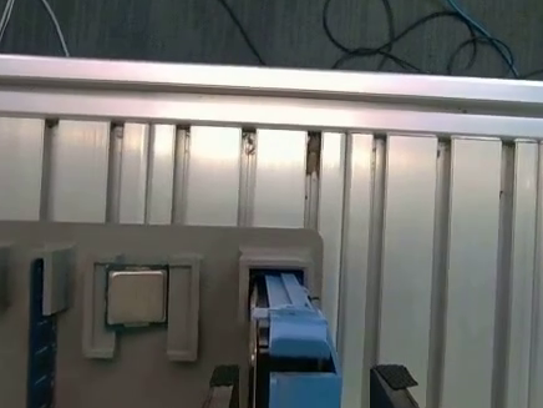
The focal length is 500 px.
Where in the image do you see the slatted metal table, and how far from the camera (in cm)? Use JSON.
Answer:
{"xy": [505, 263], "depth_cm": 30.5}

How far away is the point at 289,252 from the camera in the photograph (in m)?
0.279

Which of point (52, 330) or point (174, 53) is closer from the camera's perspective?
point (52, 330)

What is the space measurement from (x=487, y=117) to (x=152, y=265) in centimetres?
22.1

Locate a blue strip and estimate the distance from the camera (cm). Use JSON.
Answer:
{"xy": [35, 372], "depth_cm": 26.8}

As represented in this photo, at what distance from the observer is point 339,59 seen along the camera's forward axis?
115.0 cm

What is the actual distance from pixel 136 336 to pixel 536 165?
0.864ft

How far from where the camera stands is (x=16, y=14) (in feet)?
3.762

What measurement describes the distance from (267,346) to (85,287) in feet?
0.555

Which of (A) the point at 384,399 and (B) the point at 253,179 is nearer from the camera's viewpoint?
(A) the point at 384,399

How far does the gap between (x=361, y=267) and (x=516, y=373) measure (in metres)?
0.116

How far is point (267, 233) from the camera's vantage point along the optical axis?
294 millimetres

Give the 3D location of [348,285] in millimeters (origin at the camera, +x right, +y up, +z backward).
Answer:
(46, -49, -301)

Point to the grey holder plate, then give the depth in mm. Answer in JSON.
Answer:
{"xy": [18, 253], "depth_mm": 288}

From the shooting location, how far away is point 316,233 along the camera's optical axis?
29.5 centimetres

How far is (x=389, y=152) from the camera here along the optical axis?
302 mm

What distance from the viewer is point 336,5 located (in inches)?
45.22

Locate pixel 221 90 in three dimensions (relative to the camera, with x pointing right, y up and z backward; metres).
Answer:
(-0.031, 0.069, -0.301)

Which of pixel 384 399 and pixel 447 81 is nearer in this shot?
pixel 384 399

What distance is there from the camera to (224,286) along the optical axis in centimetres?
29.0

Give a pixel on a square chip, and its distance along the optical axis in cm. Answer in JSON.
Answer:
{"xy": [135, 297], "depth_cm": 28.1}
